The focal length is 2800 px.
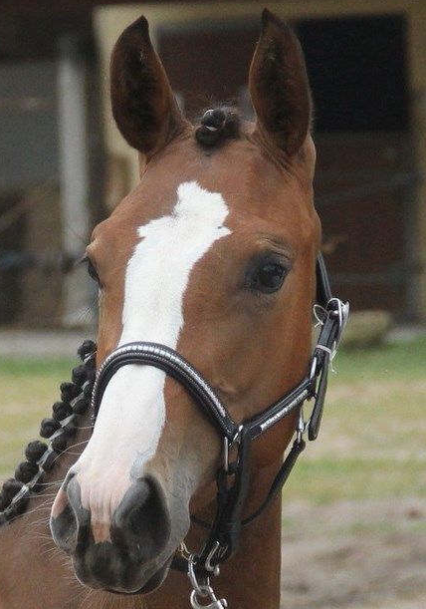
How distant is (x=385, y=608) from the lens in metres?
12.1

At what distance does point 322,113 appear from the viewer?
30808mm

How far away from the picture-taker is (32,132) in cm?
3129

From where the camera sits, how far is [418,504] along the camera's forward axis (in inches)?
603

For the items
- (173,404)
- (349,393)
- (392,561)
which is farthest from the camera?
(349,393)

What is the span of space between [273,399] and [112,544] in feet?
2.90

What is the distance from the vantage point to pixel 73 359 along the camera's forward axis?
26413 millimetres

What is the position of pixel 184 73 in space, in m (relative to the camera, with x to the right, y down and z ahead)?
(-0.29, -2.37, 28.74)

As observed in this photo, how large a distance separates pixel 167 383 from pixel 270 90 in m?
0.96

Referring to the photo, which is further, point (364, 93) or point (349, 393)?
point (364, 93)

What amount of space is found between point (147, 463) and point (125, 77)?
1.31 metres

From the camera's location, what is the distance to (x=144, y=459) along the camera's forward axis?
4.64 metres

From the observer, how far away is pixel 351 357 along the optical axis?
2518 centimetres

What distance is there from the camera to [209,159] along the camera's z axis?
553 centimetres

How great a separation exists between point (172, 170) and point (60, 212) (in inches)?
1052

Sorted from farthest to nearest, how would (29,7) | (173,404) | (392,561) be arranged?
1. (29,7)
2. (392,561)
3. (173,404)

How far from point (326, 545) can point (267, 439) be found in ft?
28.0

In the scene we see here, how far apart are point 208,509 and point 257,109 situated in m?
0.83

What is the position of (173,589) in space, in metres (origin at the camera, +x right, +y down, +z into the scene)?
(-0.08, 0.55, 5.39)

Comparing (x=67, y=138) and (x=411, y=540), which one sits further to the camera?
(x=67, y=138)

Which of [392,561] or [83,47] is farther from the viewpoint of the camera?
[83,47]

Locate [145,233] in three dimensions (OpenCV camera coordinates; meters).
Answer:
(-0.13, -0.13, 5.23)

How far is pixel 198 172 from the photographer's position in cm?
547
